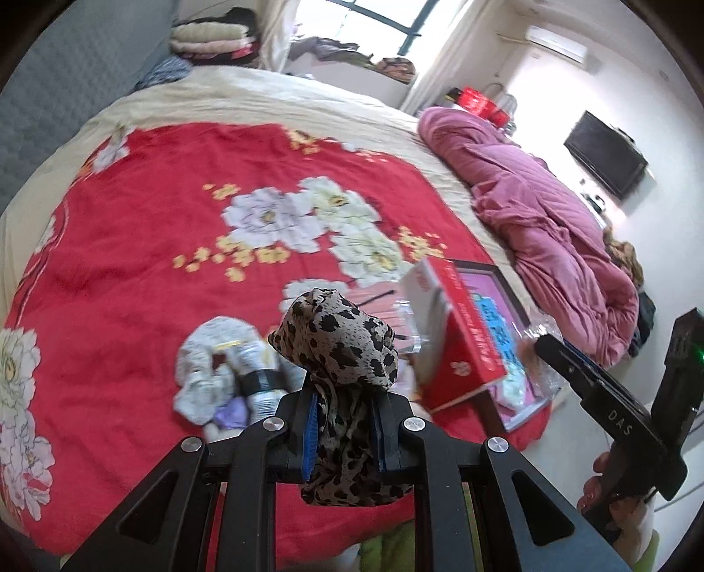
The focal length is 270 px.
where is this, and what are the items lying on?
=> It's a bedroom, and the items are on a bed with a red floral cover.
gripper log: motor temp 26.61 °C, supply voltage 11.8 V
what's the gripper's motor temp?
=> The gripper's motor temp is 26.61 °C.
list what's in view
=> A leopard-print cloth in the gripper, a red box, a dark-rimmed tray, some bundled fabric items, a pink duvet, folded clothes, a wall-mounted screen and an air conditioner.
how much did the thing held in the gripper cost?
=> can't tell price from a photo
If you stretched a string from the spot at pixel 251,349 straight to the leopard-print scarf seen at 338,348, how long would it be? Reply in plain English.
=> The leopard-print scarf seen at 338,348 lies at a distance from the spot at pixel 251,349 of about 167 mm.
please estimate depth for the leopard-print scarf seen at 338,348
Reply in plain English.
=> The range from the camera to the leopard-print scarf seen at 338,348 is 91 mm.
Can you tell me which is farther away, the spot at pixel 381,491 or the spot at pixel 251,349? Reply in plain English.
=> Given the spot at pixel 381,491 and the spot at pixel 251,349, the farther one from the lens is the spot at pixel 251,349.
